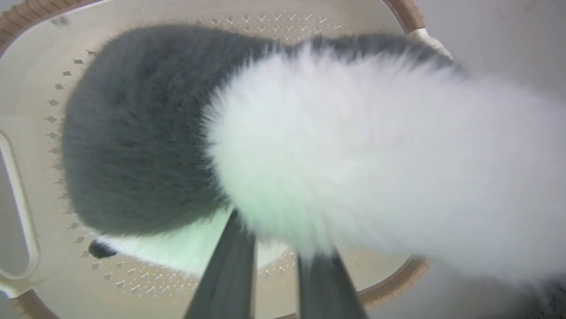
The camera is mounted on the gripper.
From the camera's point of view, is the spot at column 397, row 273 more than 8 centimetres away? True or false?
true
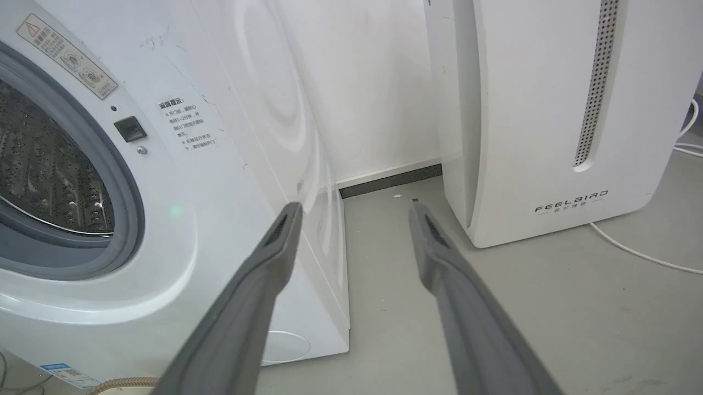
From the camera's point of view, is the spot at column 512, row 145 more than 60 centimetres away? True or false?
false
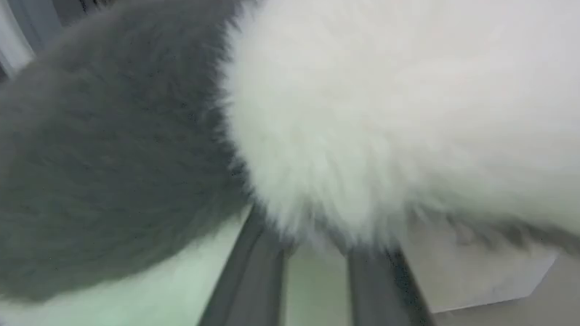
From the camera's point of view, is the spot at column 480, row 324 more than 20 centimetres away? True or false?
true
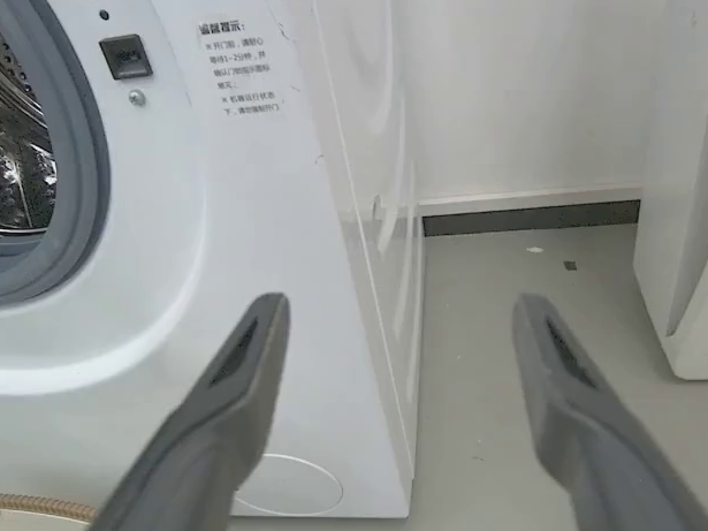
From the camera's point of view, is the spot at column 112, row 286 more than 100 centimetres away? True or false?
false
